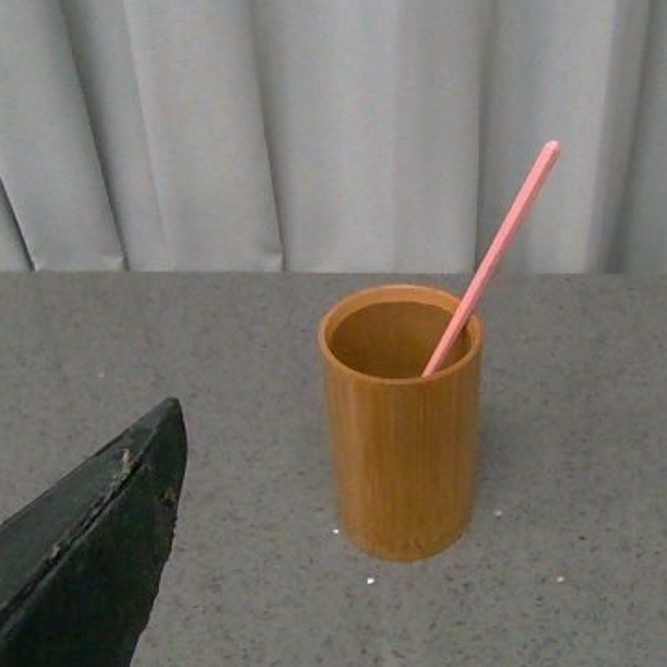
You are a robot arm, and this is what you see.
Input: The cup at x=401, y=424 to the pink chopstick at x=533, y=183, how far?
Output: 13.2 centimeters
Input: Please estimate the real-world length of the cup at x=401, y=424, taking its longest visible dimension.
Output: 14.9 centimeters
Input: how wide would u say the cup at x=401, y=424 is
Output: 7.5 centimeters
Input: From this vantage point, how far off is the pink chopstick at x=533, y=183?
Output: 36.1 centimeters
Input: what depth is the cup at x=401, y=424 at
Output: 34.9 centimeters
